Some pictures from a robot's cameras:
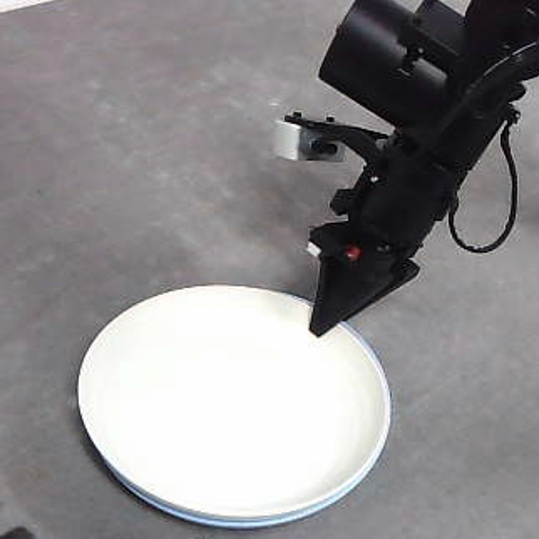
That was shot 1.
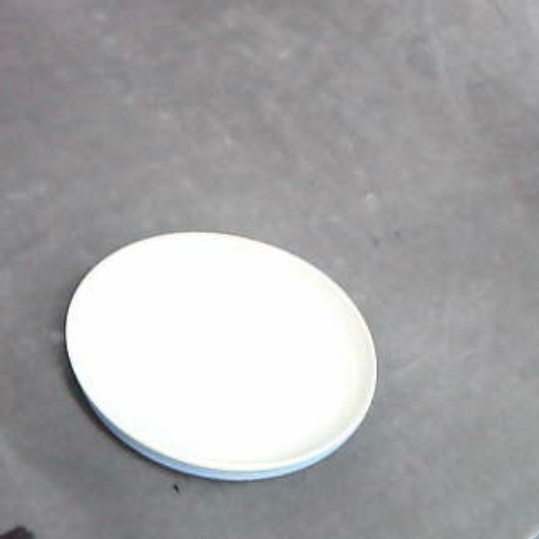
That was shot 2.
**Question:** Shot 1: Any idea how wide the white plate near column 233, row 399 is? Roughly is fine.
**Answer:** 21cm

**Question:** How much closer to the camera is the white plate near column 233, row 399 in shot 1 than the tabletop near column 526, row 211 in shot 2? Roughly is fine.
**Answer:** 17cm

